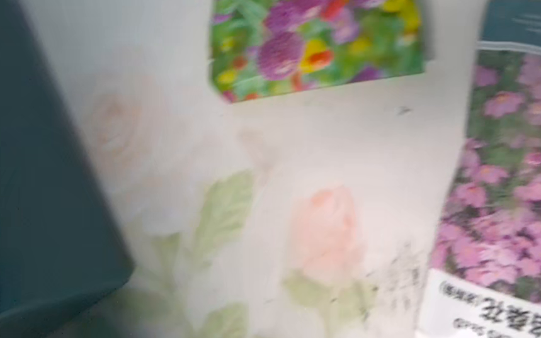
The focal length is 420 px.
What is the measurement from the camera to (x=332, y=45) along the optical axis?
0.704ft

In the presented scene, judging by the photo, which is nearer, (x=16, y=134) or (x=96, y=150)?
(x=16, y=134)

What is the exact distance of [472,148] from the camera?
192mm

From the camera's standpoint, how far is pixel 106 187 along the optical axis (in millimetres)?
295

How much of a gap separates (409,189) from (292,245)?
0.071 m

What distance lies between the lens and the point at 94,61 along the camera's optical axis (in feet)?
0.987

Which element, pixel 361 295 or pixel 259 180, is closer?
pixel 361 295

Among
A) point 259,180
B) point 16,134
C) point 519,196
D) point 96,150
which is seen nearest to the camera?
point 519,196

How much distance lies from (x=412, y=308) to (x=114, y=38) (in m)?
0.235

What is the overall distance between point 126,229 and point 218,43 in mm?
121

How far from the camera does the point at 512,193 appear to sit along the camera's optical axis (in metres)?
0.178

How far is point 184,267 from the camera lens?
0.268m

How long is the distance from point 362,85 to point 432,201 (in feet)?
0.223

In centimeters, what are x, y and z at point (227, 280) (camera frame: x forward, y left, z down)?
(25.5, 2.1, 6.0)

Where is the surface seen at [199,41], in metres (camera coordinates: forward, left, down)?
(0.266, 0.038, -0.070)

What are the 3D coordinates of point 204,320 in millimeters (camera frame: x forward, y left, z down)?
(262, 35, 82)

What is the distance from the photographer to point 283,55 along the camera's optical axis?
0.747ft

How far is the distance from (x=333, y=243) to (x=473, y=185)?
3.12 inches

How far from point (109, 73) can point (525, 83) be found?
244 mm

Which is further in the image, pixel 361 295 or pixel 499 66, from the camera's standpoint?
pixel 361 295

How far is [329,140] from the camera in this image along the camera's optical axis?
0.228 meters

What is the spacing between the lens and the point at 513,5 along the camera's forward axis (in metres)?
0.185

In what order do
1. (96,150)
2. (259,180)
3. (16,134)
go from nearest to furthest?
(259,180) → (16,134) → (96,150)
